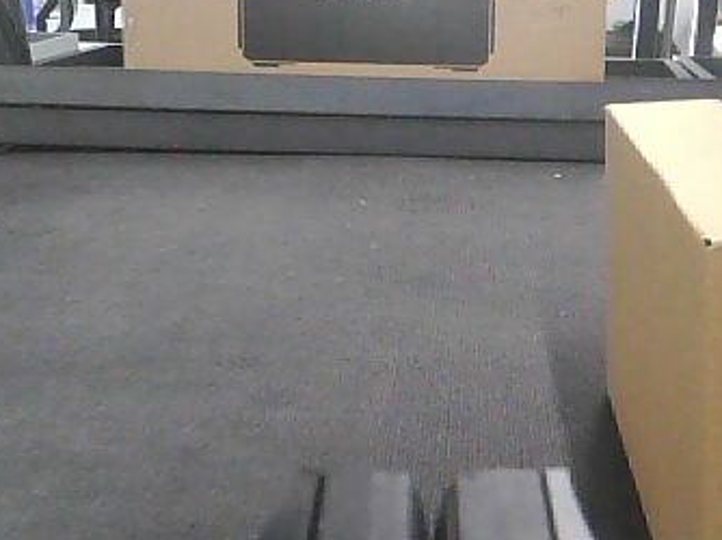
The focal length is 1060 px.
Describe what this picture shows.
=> A gripper's two jaws reach over a dark gray textured surface, with a plain cardboard box on the right and a tan board or box with a dark panel behind a gray bar at the back.
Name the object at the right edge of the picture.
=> It is a plain brown cardboard box.
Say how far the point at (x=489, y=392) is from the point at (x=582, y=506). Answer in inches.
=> I get 4.6in.
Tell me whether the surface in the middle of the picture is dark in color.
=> Yes, it's dark gray.
